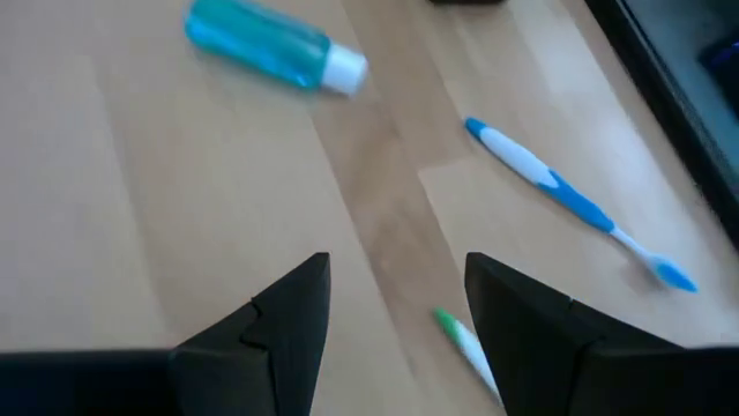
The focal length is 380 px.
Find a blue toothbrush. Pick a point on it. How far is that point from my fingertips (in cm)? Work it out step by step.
Where the fingertips would meet: at (404, 268), depth ≈ 10.9 cm
Blue toothbrush: at (506, 149), depth ≈ 23.3 cm
Forward = object depth − fingertip depth = 23.3 − 10.9 = 12.4 cm
Right of the fingertips ≈ 7.6 cm
Down from the fingertips ≈ -5.3 cm
Straight-line distance = √(forward² + right² + down²) = √(12.4² + 7.6² + (-5.3)²) = 15.5 cm
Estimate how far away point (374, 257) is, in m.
0.188
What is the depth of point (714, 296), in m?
0.262
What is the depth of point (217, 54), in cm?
19.6
